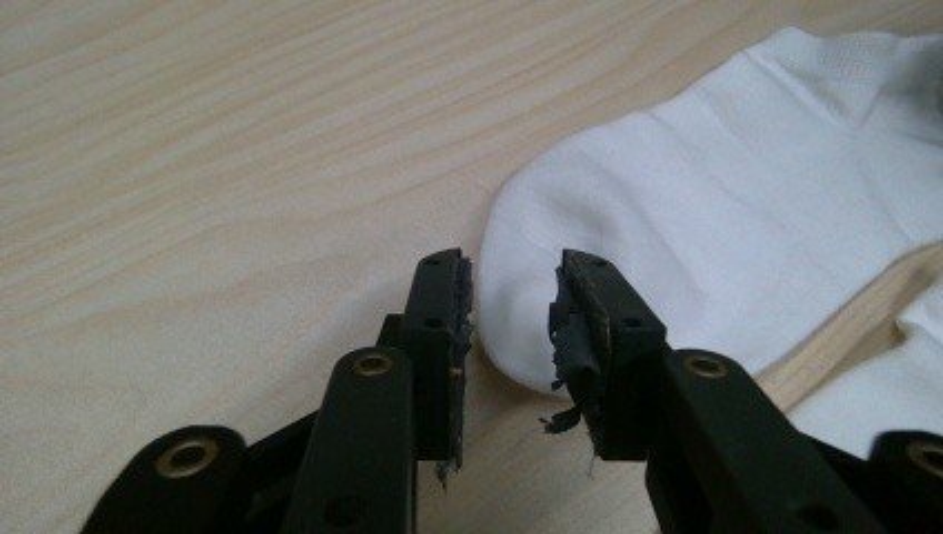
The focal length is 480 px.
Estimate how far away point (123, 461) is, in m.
0.10
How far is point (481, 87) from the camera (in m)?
0.16
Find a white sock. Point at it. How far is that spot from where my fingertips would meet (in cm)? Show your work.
Where the fingertips would meet: at (515, 294), depth: about 11.2 cm
White sock: at (750, 194), depth: about 13.8 cm
Ahead = object depth - fingertip depth = 13.8 - 11.2 = 2.6 cm
Right of the fingertips: about 7.1 cm
Down from the fingertips: about -2.7 cm
Straight-line distance = sqrt(ahead^2 + right^2 + down^2) = sqrt(2.6^2 + 7.1^2 + (-2.7)^2) = 8.0 cm
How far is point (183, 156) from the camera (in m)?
0.13
